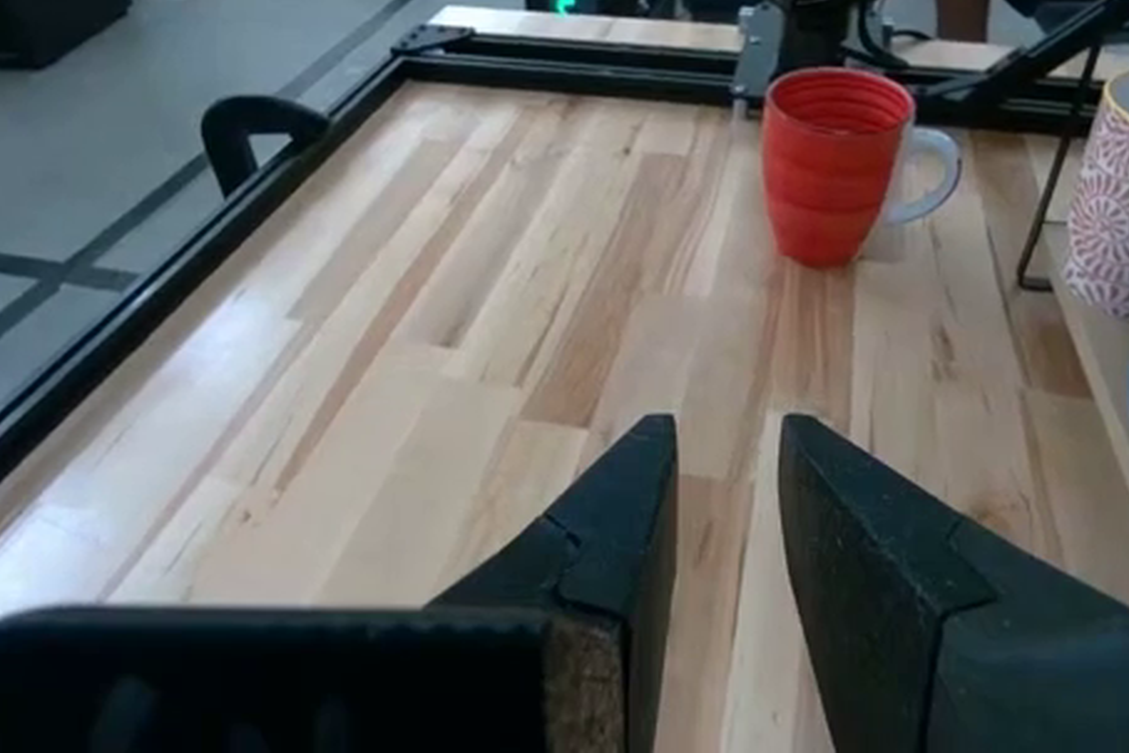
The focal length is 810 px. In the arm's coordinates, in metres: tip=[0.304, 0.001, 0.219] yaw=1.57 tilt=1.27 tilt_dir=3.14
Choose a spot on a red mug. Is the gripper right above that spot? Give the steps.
Red mug: pixel (821, 227)
Spot straight below the gripper: below the picture
Error right in the picture ≈ 0.084 m
Error up in the picture ≈ 0.344 m
Picture right, in the arm's axes = (cos(yaw), sin(yaw)) = (cos(1.57), sin(1.57)) = (0.001, 1.000)
Picture up, in the arm's axes = (-sin(yaw), cos(yaw)) = (-1.000, 0.001)
Move = error right × picture right + error up × picture up = 0.084 × (0.001, 1.000) + 0.344 × (-1.000, 0.001) = (-0.344, 0.084) m
New position = tip + move = (0.304, 0.001) + (-0.344, 0.084) = (-0.040, 0.085) m
Length of the move = √((-0.344)² + 0.084²) = 0.354 m
Lined up (within 0.02 m)? 0.354 ≥ 0.02, so no
